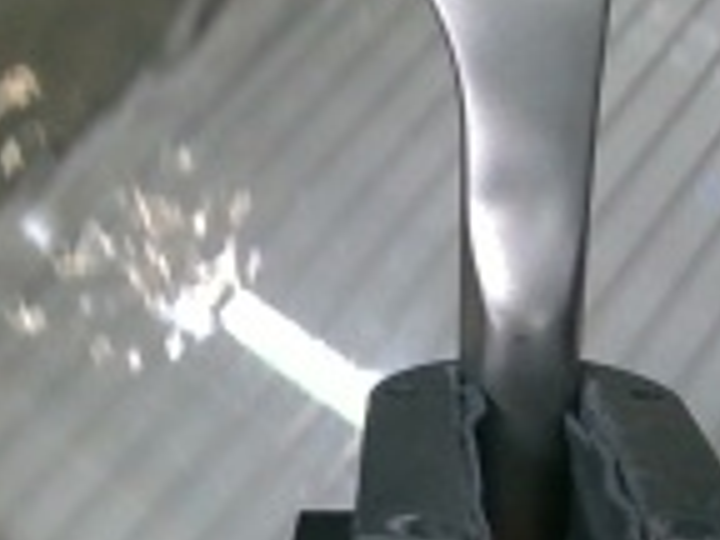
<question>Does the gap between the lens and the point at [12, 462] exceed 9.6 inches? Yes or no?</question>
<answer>No.</answer>
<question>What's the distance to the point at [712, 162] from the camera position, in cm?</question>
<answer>22 centimeters.</answer>
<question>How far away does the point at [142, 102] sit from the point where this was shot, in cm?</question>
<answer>22 centimeters.</answer>
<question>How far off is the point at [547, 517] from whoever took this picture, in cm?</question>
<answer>10 centimeters.</answer>
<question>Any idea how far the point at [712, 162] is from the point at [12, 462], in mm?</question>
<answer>145 millimeters.</answer>
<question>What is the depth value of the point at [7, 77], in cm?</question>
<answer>20 centimeters.</answer>
